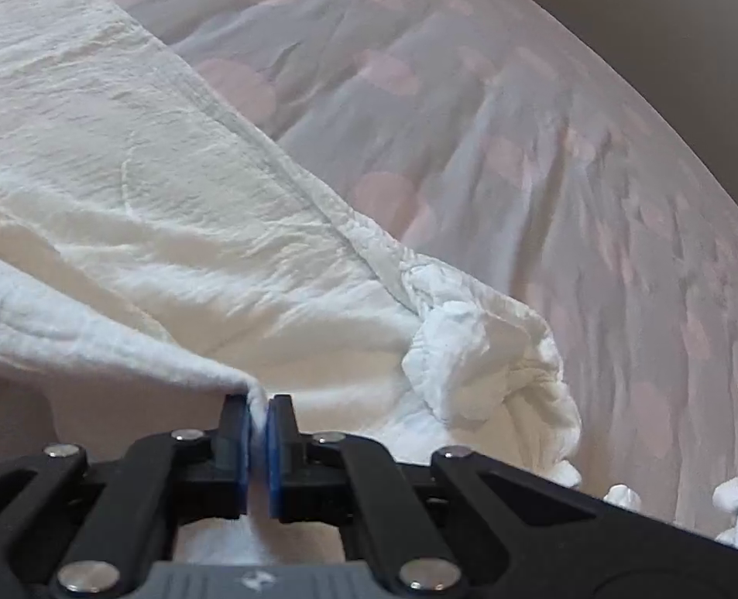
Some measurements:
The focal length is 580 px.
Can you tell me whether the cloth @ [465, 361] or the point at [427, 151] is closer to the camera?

cloth @ [465, 361]

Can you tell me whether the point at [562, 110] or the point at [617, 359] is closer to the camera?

point at [617, 359]

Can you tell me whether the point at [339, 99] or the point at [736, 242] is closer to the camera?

point at [339, 99]

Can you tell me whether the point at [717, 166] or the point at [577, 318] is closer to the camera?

point at [577, 318]

